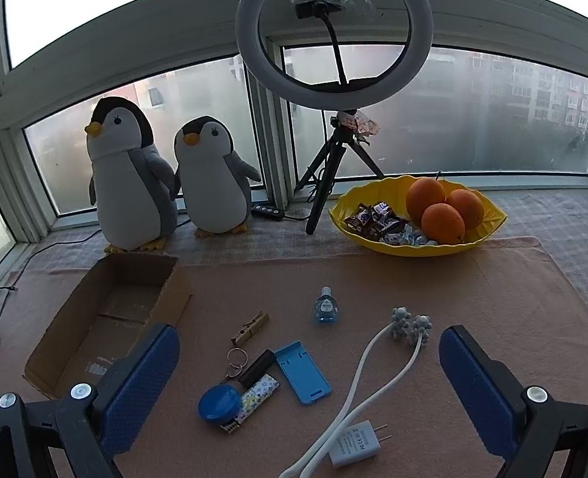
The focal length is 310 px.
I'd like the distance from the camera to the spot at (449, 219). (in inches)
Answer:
16.9 in, roughly.
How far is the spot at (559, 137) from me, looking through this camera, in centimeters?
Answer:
Roughly 53.7 cm.
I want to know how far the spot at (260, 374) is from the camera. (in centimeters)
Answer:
Close to 32.6 cm.
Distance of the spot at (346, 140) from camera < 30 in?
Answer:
yes
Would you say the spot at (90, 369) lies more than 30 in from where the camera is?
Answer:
no
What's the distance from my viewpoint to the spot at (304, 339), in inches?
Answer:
It's about 14.5 in away.
